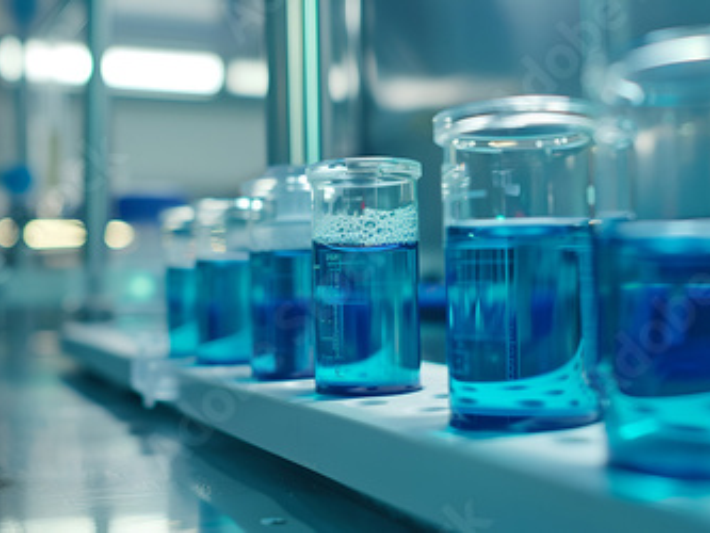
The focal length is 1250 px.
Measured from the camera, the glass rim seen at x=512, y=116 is 42.2 cm away.
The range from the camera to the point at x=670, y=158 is 37.9 cm.
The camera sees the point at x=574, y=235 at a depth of 40.7 cm.
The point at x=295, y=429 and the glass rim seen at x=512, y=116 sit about 14.0 cm from each other.
